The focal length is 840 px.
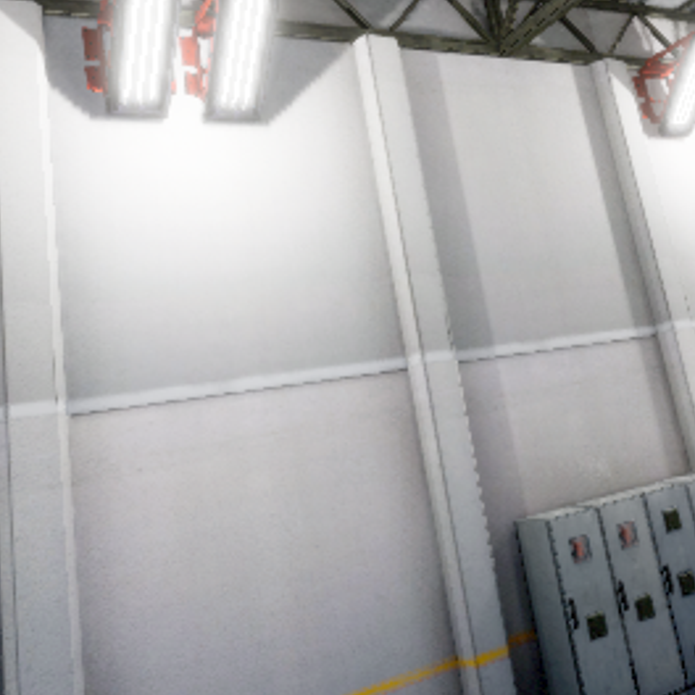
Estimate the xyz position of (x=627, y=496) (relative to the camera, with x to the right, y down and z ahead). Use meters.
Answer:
(3.25, 1.62, 9.86)

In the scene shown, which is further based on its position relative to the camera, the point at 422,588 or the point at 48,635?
the point at 422,588

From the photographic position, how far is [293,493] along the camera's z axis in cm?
874

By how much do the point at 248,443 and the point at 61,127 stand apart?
360 cm

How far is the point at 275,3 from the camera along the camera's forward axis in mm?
8313

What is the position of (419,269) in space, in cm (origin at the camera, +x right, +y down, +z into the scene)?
(85, -94, 950)

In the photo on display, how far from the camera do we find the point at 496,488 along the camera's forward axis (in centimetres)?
973

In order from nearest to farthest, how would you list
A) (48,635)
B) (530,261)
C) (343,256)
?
1. (48,635)
2. (343,256)
3. (530,261)

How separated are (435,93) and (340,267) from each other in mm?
2781

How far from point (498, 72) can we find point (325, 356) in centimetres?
472

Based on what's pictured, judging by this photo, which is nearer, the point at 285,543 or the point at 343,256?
the point at 285,543

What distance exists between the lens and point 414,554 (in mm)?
9192

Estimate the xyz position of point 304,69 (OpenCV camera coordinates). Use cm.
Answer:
(-50, -330, 955)

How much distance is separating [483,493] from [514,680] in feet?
5.98

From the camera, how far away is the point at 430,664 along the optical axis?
907cm

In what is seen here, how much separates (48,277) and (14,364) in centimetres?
81

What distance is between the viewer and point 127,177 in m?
8.50

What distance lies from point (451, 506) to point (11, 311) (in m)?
4.72

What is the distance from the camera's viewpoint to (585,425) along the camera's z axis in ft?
34.2

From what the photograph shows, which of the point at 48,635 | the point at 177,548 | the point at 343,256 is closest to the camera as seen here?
the point at 48,635

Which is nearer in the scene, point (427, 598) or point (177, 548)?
point (177, 548)

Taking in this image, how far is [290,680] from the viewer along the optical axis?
8.48 meters

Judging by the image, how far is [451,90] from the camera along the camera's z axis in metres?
10.4
